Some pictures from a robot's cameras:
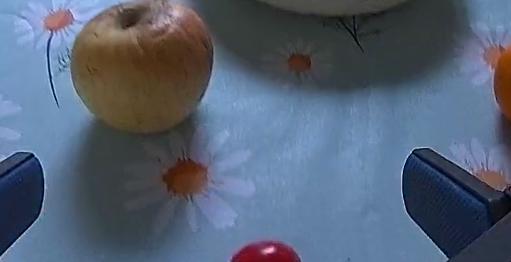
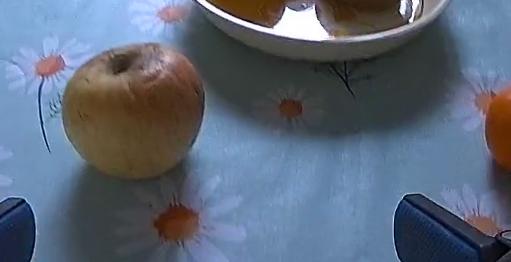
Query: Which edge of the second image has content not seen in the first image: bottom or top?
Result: top
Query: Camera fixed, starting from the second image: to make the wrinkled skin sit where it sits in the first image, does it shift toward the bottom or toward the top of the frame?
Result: toward the top
